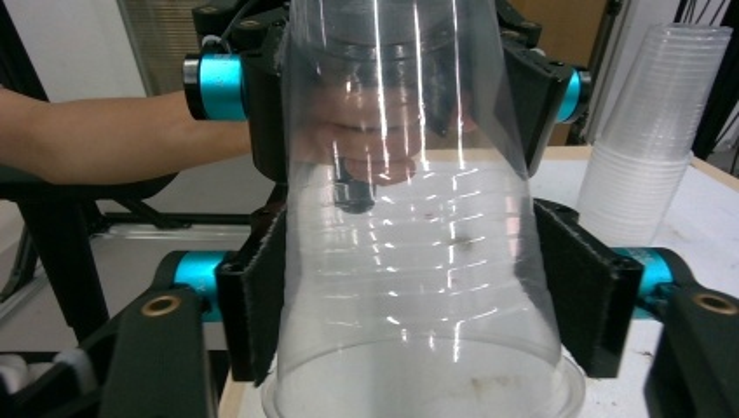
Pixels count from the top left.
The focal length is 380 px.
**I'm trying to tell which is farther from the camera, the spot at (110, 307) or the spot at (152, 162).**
the spot at (110, 307)

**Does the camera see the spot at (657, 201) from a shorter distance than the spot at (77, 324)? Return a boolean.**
true

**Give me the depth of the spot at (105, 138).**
31.6 centimetres

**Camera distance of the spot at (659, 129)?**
28.6 centimetres

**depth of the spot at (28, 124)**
31.8 centimetres

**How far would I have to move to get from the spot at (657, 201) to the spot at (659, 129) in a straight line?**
6.1 centimetres

